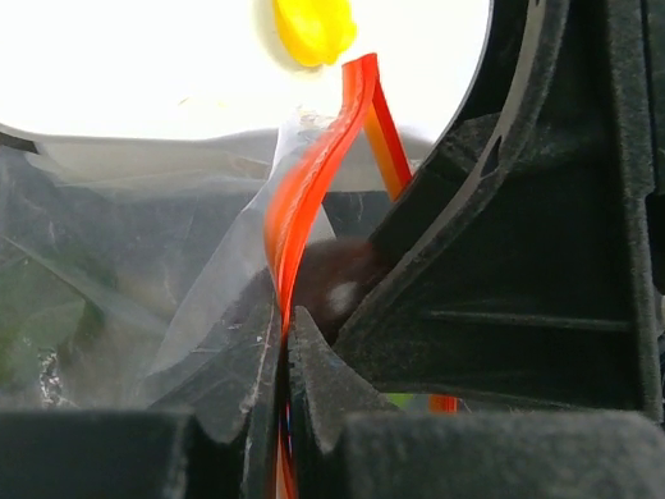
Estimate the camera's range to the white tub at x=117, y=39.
About 0.35 metres.
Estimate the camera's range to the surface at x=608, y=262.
About 0.12 metres.
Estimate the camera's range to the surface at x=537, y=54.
About 0.10 metres.
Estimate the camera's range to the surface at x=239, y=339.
About 0.11 metres.
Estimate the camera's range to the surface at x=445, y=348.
About 0.14 metres.
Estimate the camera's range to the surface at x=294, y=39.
About 0.38 metres.
